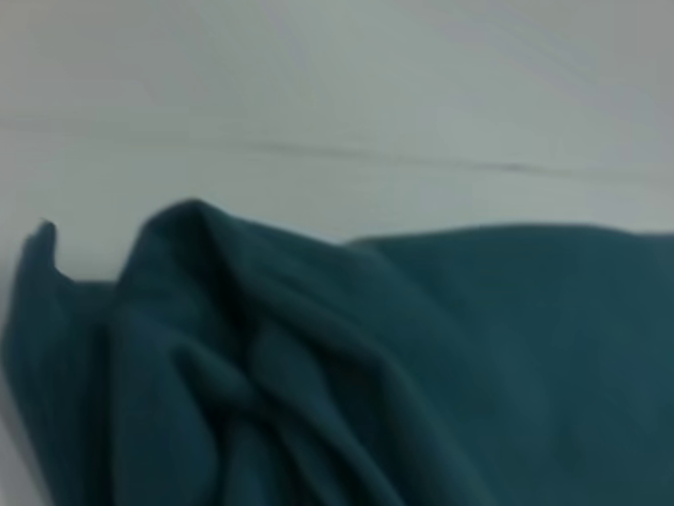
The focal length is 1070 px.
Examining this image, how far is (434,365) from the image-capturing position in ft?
1.152

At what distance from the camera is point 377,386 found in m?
0.269

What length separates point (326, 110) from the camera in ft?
1.576

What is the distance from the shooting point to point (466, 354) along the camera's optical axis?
36.7cm

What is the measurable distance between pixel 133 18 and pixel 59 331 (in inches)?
9.21

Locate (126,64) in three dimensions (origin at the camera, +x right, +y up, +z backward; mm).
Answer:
(-84, 75, -430)

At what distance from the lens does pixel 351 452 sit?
24.8cm

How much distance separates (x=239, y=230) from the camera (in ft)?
0.954

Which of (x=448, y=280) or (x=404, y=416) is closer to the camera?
(x=404, y=416)

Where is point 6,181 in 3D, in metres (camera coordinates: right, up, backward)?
(-0.103, 0.023, -0.332)

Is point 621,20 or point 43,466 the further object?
point 621,20

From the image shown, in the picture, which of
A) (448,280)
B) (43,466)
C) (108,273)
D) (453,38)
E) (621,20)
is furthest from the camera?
(621,20)

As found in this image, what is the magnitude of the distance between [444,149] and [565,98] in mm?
160

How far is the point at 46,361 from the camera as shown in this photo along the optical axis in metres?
0.262

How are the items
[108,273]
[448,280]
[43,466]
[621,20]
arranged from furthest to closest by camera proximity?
[621,20]
[448,280]
[108,273]
[43,466]

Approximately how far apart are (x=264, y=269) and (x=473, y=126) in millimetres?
282

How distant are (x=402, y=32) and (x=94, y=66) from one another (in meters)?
0.234

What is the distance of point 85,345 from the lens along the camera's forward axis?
0.267 metres

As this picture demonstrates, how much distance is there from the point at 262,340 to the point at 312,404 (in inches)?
1.00

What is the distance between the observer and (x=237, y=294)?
28.5cm

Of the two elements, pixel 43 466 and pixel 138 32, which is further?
pixel 138 32

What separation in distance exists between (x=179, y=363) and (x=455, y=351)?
133 millimetres

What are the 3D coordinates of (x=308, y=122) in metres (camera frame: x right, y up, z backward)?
(-0.012, 0.055, -0.462)
